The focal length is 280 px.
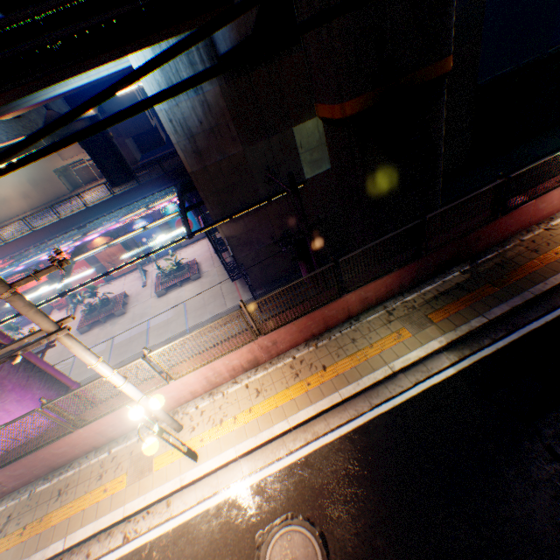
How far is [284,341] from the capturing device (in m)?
7.83

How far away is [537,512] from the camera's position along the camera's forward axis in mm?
4516

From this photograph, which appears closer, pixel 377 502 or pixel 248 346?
pixel 377 502

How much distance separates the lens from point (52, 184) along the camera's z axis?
39812 mm

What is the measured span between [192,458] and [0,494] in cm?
558

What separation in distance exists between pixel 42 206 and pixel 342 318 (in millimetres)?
49153

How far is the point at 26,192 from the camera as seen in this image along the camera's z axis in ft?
129

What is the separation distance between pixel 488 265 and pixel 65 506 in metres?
12.8

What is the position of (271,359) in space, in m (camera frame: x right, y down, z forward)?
(-0.24, 2.27, 8.03)

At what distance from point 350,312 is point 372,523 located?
4.62m

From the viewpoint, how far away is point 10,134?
38.9 feet

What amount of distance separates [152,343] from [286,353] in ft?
49.1

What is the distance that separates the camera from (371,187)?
26.4ft

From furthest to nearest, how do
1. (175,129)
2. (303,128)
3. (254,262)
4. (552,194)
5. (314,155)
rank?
1. (254,262)
2. (314,155)
3. (303,128)
4. (175,129)
5. (552,194)

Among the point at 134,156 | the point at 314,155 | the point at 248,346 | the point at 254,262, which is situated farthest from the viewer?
the point at 134,156

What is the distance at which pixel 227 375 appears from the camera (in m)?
7.79

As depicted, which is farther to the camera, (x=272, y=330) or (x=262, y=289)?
(x=262, y=289)

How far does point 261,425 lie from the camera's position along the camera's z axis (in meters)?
6.74

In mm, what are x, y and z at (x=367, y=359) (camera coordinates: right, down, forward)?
(2251, 2027, 7168)

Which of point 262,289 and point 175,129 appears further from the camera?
point 262,289

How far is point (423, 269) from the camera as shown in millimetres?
8172

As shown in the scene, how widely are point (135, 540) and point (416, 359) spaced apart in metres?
7.38

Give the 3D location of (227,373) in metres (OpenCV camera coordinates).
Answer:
(-1.44, 2.58, 7.74)
